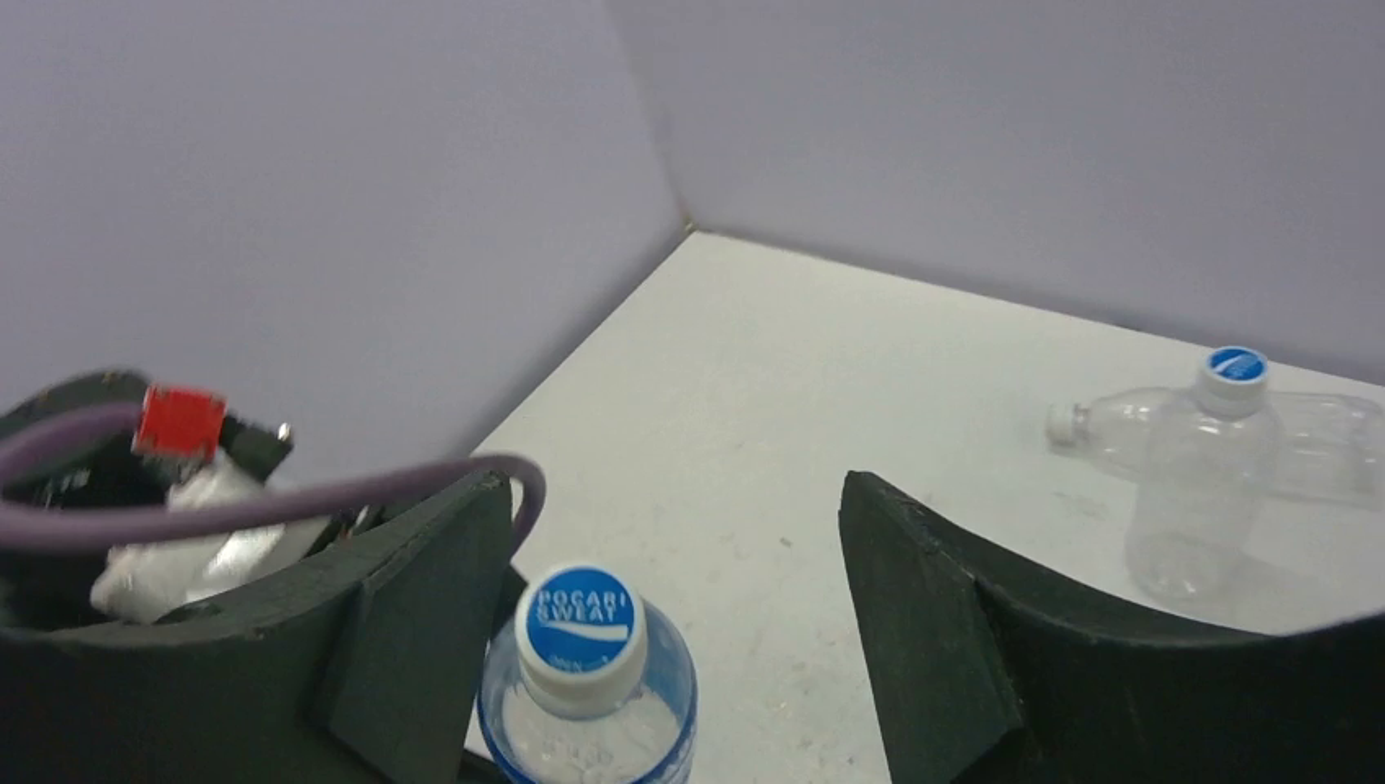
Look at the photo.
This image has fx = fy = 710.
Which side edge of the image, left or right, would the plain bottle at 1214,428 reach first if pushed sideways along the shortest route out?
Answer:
right
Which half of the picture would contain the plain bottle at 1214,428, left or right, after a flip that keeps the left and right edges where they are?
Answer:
right
